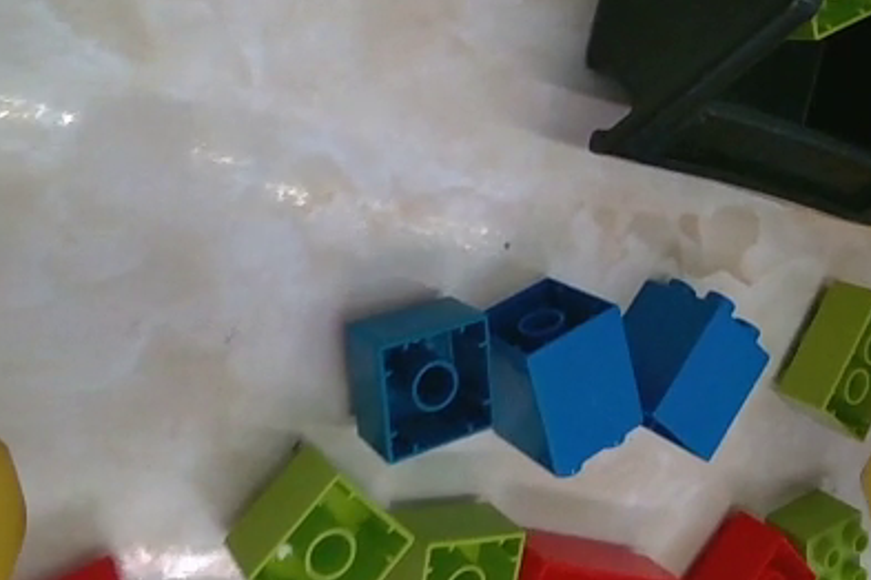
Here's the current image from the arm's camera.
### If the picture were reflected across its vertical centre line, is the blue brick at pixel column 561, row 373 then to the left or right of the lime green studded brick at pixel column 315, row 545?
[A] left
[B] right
[A]

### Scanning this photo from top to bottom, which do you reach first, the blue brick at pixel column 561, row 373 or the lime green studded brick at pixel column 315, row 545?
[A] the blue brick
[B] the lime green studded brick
[A]

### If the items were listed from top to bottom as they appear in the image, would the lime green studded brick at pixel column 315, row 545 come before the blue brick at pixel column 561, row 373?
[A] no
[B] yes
[A]

